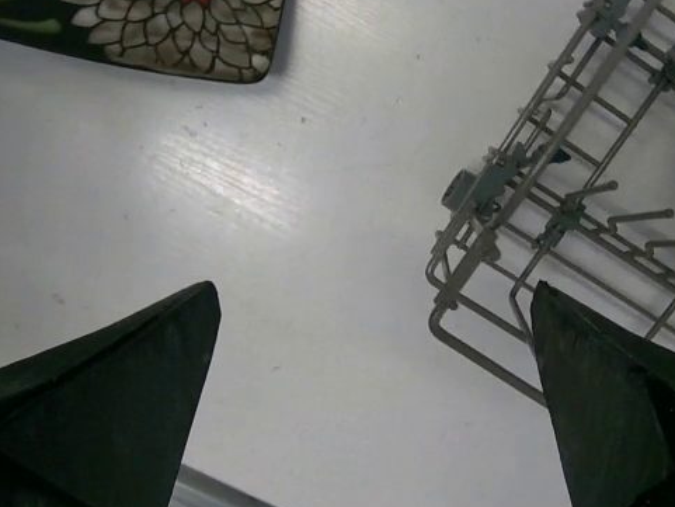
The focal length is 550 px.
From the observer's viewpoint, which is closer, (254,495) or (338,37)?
(338,37)

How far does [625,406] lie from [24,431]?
3.49 inches

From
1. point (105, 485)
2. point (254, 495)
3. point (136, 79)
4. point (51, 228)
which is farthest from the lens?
point (254, 495)

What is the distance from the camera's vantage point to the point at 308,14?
1.109 feet

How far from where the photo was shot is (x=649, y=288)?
0.355 m

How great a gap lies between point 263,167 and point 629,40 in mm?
230

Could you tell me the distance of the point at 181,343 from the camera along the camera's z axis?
0.432 ft

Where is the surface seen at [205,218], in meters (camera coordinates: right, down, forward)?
(-0.089, -0.024, 0.386)

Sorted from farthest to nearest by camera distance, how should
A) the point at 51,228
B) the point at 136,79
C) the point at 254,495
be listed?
1. the point at 254,495
2. the point at 51,228
3. the point at 136,79

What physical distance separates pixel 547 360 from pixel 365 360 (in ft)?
0.907

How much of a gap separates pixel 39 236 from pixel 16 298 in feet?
0.176

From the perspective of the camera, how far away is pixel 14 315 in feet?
1.409

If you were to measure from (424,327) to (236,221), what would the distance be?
0.150 meters

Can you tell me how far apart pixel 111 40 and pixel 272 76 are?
0.093 metres

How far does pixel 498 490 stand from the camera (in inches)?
16.40

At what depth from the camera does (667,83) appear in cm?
28.8

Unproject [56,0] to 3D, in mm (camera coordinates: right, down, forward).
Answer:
(-150, -135, 302)

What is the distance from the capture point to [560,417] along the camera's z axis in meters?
0.120

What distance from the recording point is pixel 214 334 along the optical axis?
6.13 inches

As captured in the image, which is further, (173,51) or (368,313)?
(368,313)

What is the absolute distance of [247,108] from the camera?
36.0cm

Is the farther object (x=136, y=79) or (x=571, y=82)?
(x=136, y=79)

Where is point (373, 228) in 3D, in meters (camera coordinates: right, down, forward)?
(0.025, -0.017, 0.371)
